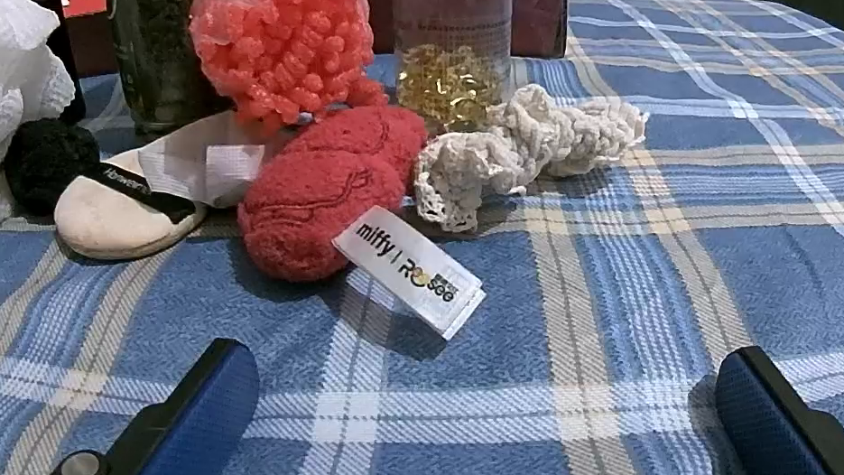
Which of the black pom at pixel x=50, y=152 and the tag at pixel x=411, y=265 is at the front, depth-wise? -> tag
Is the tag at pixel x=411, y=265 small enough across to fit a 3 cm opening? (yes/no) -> Yes
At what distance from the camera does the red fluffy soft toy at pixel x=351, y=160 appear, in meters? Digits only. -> 0.13
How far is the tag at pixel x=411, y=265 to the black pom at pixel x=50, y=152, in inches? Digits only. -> 5
